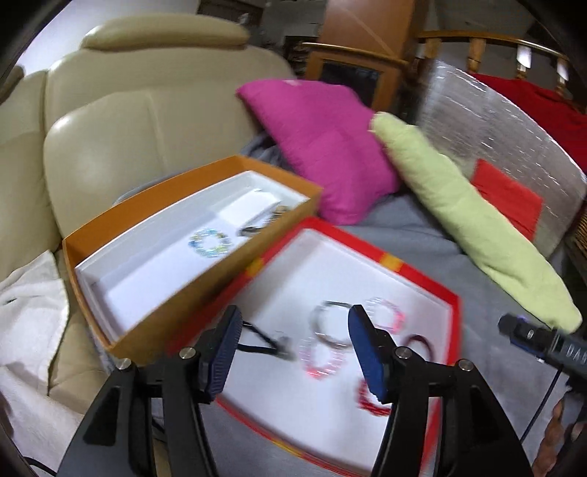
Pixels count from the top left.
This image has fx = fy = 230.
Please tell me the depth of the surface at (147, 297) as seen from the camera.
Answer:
It's roughly 22.1 cm from the lens.
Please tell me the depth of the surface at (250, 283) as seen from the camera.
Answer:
About 26.7 cm.
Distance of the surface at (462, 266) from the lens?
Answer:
That's 38.2 cm.
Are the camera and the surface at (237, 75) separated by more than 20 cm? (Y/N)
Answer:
Y.
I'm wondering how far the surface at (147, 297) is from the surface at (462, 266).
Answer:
Best guess: 55.6 cm.
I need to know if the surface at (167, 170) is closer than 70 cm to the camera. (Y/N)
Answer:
Y.
